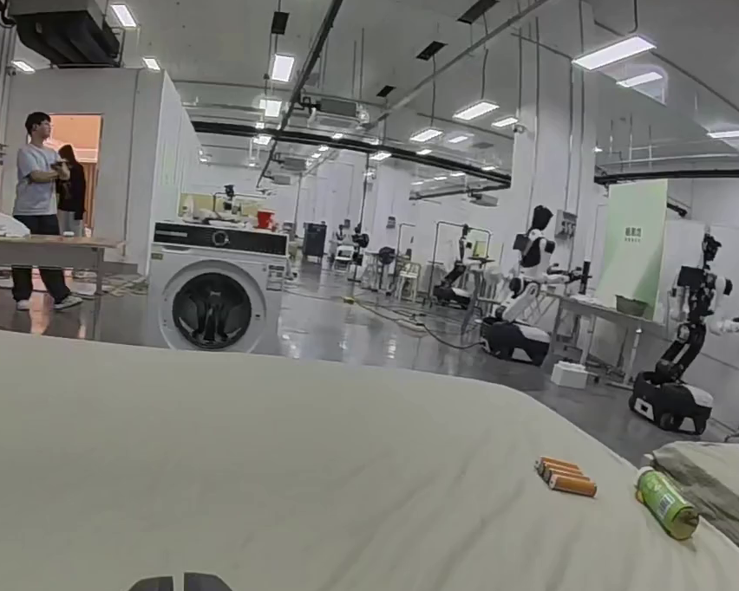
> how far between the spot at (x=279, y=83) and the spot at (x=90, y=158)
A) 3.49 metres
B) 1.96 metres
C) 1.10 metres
A) 3.49 metres
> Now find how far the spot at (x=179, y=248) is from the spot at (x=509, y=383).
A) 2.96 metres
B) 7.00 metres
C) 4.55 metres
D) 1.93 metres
A) 2.96 metres
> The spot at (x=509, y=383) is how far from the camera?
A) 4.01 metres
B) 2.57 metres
A) 4.01 metres
